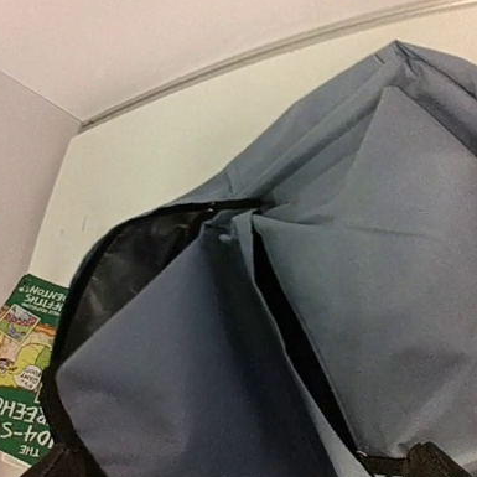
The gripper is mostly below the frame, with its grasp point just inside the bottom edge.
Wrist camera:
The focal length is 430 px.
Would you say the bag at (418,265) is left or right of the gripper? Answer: Right for the bag at (418,265).
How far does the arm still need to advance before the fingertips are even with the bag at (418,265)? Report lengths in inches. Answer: Still 5.3 in.
